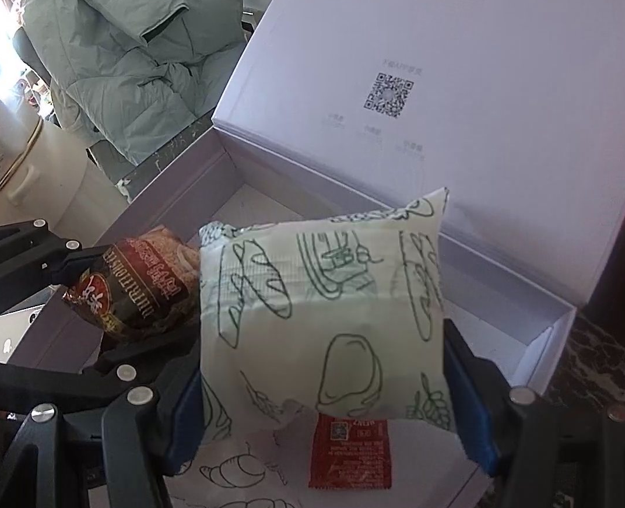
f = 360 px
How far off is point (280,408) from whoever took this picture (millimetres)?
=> 89
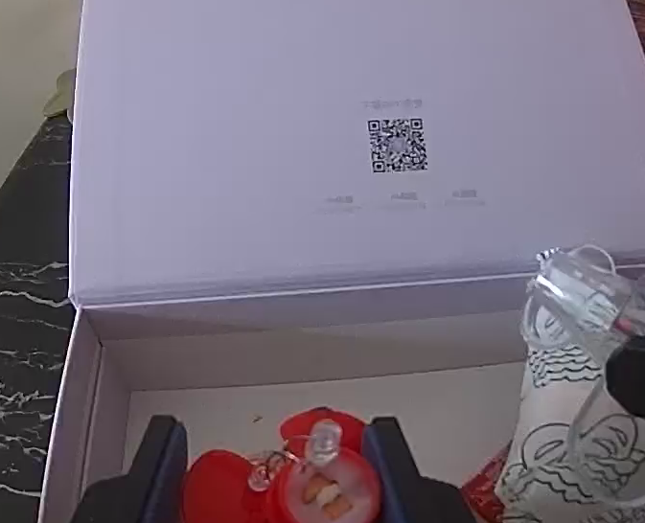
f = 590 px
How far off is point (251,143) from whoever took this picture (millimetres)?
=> 194
